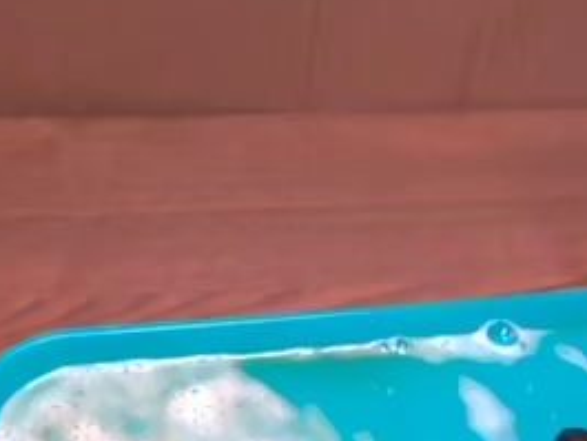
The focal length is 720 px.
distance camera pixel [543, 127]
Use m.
0.646 m
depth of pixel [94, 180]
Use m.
0.502 m
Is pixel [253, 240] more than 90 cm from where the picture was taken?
no
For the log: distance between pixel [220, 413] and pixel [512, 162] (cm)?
35.2 cm
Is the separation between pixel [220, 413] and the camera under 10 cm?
no
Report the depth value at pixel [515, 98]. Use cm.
67.7 cm
